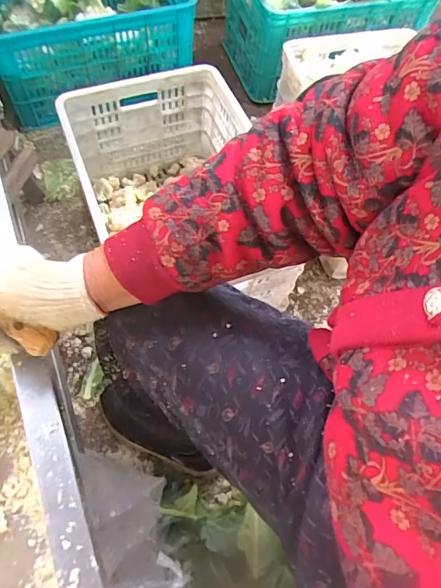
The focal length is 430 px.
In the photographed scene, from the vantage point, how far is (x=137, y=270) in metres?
0.351

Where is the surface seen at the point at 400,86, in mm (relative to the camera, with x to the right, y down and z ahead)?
(100, -115, 236)

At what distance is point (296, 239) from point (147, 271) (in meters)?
0.123

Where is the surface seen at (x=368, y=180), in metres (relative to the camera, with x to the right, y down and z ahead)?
(0.091, -0.070, 0.265)

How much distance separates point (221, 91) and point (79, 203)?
43.1cm

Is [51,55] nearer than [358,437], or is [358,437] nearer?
[358,437]

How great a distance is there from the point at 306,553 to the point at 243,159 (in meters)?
0.311

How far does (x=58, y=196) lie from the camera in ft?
3.421

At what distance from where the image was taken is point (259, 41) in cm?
112.0

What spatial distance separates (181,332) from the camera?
39.8 centimetres

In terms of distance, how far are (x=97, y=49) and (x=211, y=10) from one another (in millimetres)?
606

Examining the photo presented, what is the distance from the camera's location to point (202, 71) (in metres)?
0.931

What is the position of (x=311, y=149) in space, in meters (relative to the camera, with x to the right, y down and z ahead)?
(0.065, -0.104, 0.307)

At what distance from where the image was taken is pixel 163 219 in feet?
1.115

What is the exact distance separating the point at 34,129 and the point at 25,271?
3.093 feet

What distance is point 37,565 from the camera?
0.400m

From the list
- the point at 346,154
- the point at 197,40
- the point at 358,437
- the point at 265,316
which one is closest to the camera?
the point at 358,437

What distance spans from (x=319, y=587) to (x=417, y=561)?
0.182 meters

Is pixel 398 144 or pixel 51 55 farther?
pixel 51 55

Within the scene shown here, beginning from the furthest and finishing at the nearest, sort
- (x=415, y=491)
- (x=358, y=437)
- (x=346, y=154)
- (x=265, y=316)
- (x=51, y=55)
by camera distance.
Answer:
1. (x=51, y=55)
2. (x=265, y=316)
3. (x=346, y=154)
4. (x=358, y=437)
5. (x=415, y=491)

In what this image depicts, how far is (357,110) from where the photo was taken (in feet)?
0.884

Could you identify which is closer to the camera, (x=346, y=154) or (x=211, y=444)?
(x=346, y=154)

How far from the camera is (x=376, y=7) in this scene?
3.744 feet
